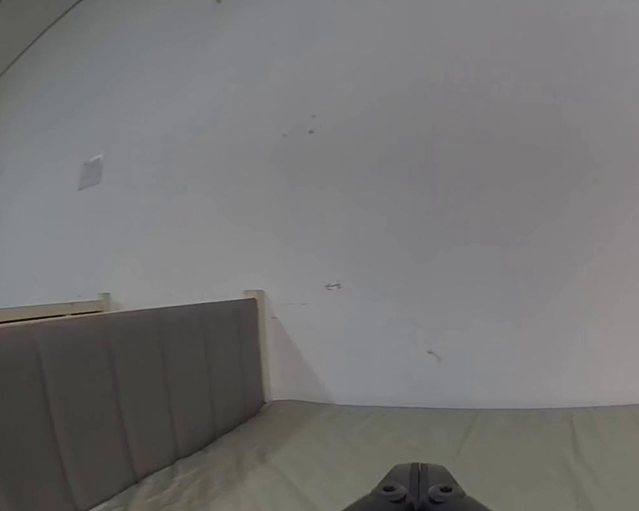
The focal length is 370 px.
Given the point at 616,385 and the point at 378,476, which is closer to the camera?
the point at 378,476

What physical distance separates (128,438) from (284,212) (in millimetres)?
858

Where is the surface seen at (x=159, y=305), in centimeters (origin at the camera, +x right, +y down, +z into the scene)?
(-67.9, 18.4, 145.8)

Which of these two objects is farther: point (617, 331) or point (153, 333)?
point (617, 331)

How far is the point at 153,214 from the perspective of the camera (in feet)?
4.925

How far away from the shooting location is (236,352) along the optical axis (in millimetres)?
1069

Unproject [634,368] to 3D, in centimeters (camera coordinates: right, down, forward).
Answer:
(98.6, 34.2, 80.8)

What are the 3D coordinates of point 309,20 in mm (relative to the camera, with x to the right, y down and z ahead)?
(-97, -954, 1321)

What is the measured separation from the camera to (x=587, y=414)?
0.776 metres

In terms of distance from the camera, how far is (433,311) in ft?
3.507

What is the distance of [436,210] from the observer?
1088 millimetres

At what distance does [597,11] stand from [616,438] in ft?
4.958

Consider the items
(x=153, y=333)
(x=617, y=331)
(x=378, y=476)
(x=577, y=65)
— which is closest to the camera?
(x=378, y=476)

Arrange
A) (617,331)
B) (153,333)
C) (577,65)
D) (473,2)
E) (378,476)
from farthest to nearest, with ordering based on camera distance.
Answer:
(473,2), (577,65), (617,331), (153,333), (378,476)

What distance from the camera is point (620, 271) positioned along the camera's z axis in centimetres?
85.8

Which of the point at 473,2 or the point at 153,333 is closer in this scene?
the point at 153,333

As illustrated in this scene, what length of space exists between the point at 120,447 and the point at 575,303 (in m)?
1.258

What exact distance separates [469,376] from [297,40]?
4.614 feet

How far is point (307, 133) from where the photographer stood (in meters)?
1.270

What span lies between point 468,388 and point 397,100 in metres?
0.986

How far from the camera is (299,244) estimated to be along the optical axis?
1246 millimetres

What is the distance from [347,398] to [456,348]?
1.321 ft

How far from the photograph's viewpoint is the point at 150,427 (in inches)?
27.77
